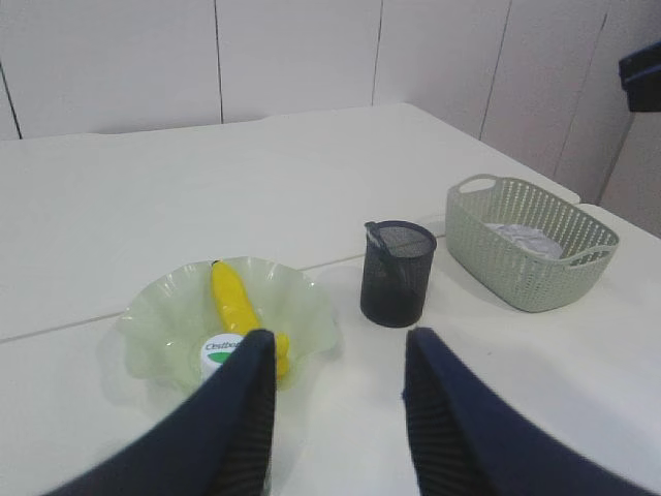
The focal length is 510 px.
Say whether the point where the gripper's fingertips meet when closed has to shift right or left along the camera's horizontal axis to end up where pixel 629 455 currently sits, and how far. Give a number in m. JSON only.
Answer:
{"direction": "right", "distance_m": 0.275}

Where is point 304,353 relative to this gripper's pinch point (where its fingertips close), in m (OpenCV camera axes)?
(-0.030, 0.092, 0.393)

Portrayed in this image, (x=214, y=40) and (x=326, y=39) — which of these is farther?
(x=326, y=39)

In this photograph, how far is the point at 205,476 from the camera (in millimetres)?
65

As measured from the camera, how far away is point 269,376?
109mm

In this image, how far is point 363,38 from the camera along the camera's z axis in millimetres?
1216

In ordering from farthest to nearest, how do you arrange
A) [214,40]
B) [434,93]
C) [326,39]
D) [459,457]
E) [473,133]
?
[473,133], [434,93], [326,39], [214,40], [459,457]

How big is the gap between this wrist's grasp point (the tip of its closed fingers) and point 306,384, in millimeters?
418

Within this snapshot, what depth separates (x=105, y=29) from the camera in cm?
96.6

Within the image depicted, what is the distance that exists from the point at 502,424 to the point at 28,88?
109.7cm

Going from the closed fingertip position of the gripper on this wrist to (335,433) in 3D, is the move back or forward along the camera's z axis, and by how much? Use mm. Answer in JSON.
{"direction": "forward", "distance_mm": 352}

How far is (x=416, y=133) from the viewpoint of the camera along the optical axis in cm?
116.2

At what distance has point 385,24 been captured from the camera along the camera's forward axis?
122.6 cm

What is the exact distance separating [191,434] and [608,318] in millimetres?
683

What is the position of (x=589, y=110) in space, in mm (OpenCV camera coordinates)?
(856, -404, 1705)

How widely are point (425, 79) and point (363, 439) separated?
108.8 cm

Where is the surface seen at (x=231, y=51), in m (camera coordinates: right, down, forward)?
(-0.214, -0.385, 1.092)

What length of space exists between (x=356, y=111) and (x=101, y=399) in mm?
954

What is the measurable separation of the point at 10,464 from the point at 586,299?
0.66 metres

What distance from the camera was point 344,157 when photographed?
1021mm

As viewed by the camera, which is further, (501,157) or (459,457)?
(501,157)

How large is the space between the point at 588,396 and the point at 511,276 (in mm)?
159

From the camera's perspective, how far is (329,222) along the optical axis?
80.0 centimetres

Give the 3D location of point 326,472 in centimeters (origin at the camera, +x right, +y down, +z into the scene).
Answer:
(-0.4, 20.7, 43.9)

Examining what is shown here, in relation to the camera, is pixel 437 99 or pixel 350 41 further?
pixel 437 99

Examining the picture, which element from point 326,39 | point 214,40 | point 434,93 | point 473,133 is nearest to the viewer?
point 214,40

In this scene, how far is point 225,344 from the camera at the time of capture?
0.32 meters
